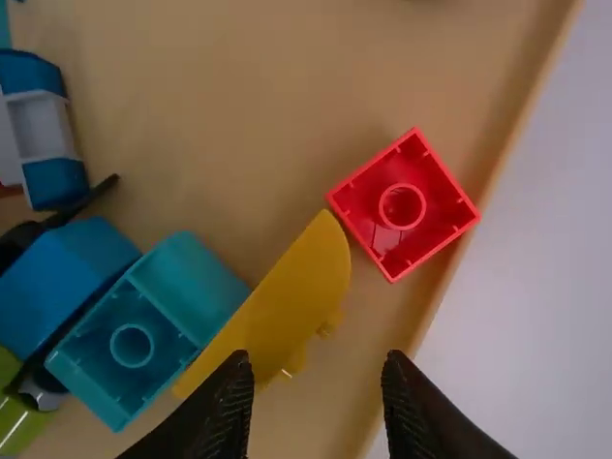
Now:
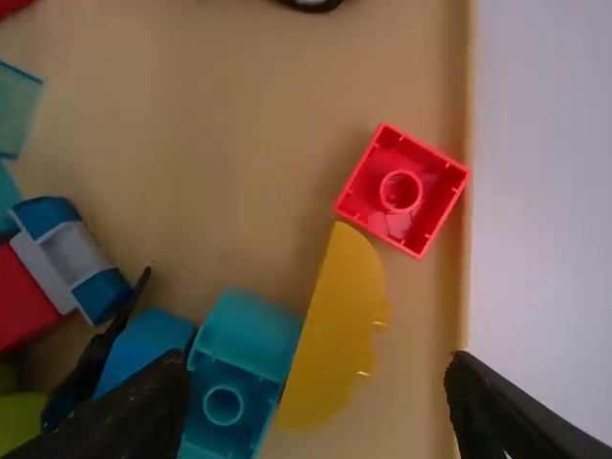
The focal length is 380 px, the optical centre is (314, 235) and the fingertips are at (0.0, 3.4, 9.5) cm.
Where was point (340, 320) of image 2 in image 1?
[282, 309]
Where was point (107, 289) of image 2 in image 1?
[62, 179]
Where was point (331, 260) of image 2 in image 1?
[300, 245]
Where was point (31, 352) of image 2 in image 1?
out of view
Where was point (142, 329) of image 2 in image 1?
[81, 235]
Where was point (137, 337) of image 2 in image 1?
[70, 240]
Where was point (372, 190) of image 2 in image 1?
[373, 193]
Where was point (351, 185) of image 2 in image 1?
[354, 179]
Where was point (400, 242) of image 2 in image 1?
[379, 258]
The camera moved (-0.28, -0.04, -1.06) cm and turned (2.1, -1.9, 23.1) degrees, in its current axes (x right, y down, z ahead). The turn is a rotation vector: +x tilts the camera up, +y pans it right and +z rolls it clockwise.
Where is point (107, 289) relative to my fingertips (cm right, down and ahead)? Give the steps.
In image 1: (62, 179)
Lens distortion: small
Without the rotation = (62, 179) rotated by (-2.1, 1.9, -23.1) degrees = (80, 292)
Disparity in x = 80 - 107 = -27 px
Pixels from centre = 80 - 314 = -234 px
Depth = (focal length · move right - pixels from centre · move ahead) / disparity = (380 · (-0.28) - (-234) · (-1.06)) / (-27) = (-106.4 - 248.04) / (-27) = -354.44 / (-27) = 13.1 cm
Right of the camera = (x - centre x) · depth / focal length = (107 - 314) · 13.1 / 380 = -7.1 cm
Down from the camera = (y - centre y) · depth / focal length = (289 - 235) · 13.1 / 380 = 1.9 cm
Offset = (right, down, depth) - fingertips = (-7.1, 1.9, 13.1) - (0.0, 3.4, 9.5) = (-7.1, -1.5, 3.6) cm
Is that point where the fingertips would close? no
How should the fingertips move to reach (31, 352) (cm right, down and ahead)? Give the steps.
In image 1: out of view, so can't triangulate
Depth ≈ 14.6 cm
Right of the camera ≈ -11.0 cm
Down from the camera ≈ 4.6 cm
Offset = (right, down, depth) - fingertips = (-11.0, 4.6, 14.6) - (0.0, 3.4, 9.5) = (-11.0, 1.2, 5.1) cm
Is that point where the fingertips would close? no
